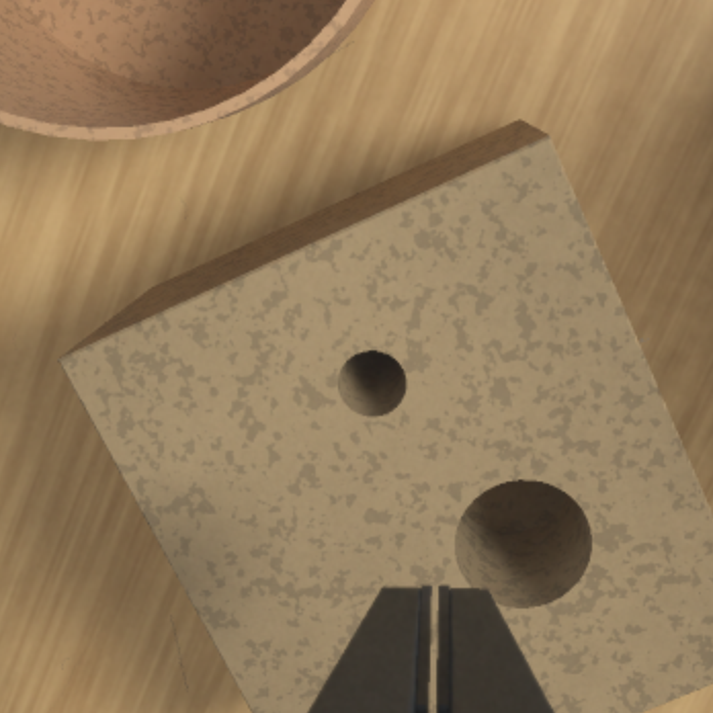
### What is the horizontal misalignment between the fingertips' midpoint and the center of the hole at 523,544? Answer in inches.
0.9

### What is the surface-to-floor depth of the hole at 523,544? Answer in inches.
1.2

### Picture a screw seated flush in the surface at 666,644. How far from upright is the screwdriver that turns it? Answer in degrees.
0

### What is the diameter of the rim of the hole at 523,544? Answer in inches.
1.0

